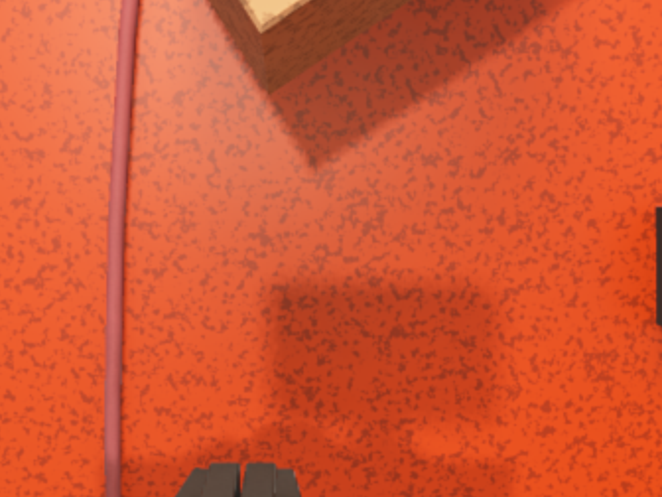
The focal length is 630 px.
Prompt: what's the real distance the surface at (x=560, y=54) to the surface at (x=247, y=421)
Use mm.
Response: 145

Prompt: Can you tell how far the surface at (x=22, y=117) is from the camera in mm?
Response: 178

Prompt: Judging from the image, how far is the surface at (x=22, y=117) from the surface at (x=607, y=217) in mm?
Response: 176

